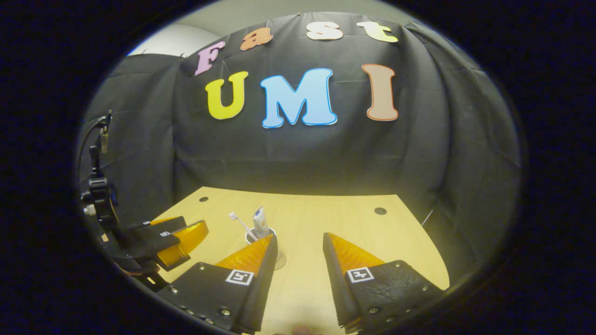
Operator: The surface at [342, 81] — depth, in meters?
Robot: 0.530m, roughly.
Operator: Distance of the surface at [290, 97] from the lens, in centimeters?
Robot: Around 61.8cm.
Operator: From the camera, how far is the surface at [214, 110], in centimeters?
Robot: Roughly 74.7cm from the viewpoint.
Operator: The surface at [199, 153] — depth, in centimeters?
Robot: 84.2cm, roughly.
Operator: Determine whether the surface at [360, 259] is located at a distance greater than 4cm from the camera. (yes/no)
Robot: yes
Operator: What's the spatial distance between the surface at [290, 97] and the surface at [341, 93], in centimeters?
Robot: Estimated: 23.5cm.
